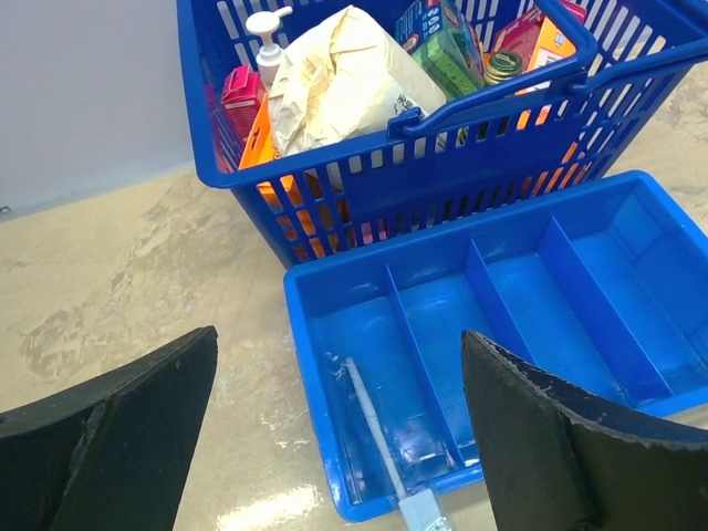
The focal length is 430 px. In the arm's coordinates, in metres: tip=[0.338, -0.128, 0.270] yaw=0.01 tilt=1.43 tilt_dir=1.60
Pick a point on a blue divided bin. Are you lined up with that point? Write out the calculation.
Blue divided bin: at (583, 277)
Spot straight below the gripper: (374, 450)
Error right in the image ≈ 0.188 m
Error up in the image ≈ 0.143 m
Image right, in the arm's axes = (cos(yaw), sin(yaw)) = (cos(0.01), sin(0.01)) = (1.000, 0.010)
Image up, in the arm's axes = (-sin(yaw), cos(yaw)) = (-0.010, 1.000)
Move = error right · image right + error up · image up = 0.188 · (1.000, 0.010) + 0.143 · (-0.010, 1.000) = (0.187, 0.145) m
Goal = tip + move = (0.338, -0.128) + (0.187, 0.145) = (0.525, 0.017) m
Length of the move = √(0.187² + 0.145²) = 0.237 m
Lined up (within 0.02 m)? 0.237 ≥ 0.02, so no
